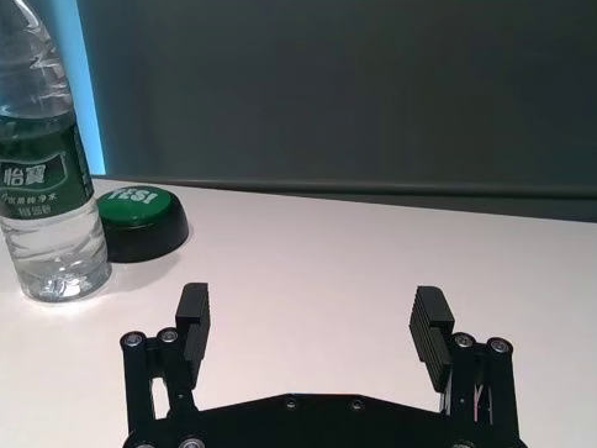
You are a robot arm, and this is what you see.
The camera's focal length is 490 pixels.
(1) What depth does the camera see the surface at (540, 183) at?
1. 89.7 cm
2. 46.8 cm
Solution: 1.
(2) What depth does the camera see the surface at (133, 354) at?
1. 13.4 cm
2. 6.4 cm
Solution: 1.
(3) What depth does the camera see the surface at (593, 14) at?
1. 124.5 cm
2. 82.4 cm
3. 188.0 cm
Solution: 2.
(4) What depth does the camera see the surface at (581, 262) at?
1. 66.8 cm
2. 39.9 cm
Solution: 2.
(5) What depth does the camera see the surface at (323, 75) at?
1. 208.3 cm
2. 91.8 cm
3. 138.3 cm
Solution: 2.
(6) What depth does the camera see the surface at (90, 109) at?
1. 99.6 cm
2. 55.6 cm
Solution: 1.
